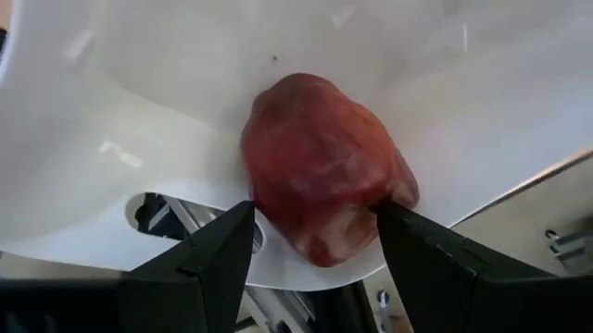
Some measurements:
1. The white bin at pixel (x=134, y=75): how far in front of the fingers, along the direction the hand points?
Around 4.4 cm to go.
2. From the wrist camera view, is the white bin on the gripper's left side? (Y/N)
Y
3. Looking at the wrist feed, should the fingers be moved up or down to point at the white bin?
Go up.
